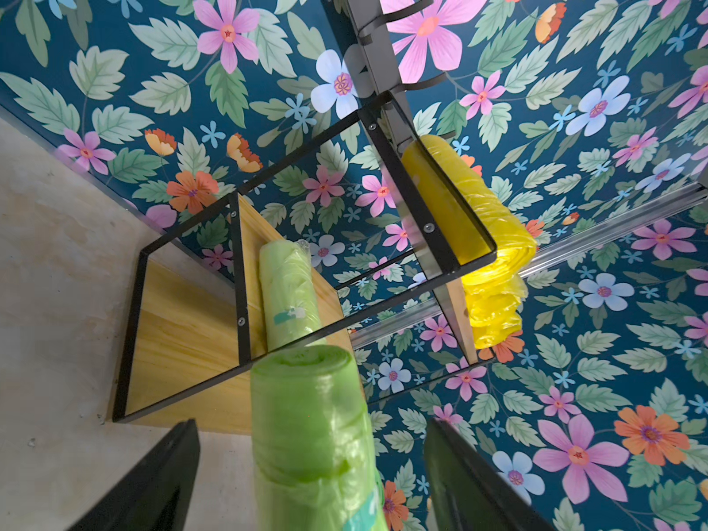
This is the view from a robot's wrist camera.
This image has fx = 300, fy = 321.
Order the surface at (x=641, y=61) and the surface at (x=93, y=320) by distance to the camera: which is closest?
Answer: The surface at (x=93, y=320).
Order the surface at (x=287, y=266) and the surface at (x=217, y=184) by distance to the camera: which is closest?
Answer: The surface at (x=287, y=266).
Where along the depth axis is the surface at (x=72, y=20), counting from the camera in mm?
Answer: 275mm.
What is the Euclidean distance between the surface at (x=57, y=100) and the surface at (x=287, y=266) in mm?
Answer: 339mm.
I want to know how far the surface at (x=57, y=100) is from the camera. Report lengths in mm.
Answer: 311mm.
